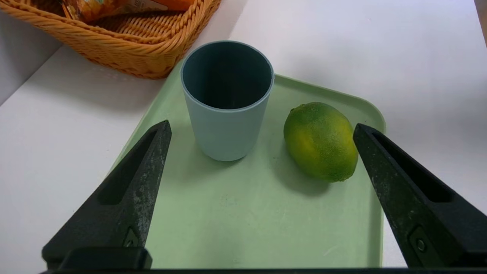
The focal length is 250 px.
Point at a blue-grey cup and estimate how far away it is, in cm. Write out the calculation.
Position in the image: (227, 71)
Opposite edges: (220, 41), (244, 156)
Size in pixels = sqrt((244 - 220)^2 + (156 - 41)^2) = 117 px
Actual size: about 11.3 cm
Distance = focal length * actual size / size in pixels = 250 * 11.3 / 117 = 24.1 cm
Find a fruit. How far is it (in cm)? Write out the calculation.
Position in the image: (318, 129)
Opposite edges: (312, 102), (328, 182)
Size in pixels = sqrt((328 - 312)^2 + (182 - 102)^2) = 82 px
Actual size: about 7.8 cm
Distance = focal length * actual size / size in pixels = 250 * 7.8 / 82 = 23.8 cm
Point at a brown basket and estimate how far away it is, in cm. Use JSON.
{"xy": [137, 44], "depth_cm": 23.1}
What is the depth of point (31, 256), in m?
0.21
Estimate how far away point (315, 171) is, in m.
0.23
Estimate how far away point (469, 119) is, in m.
0.32
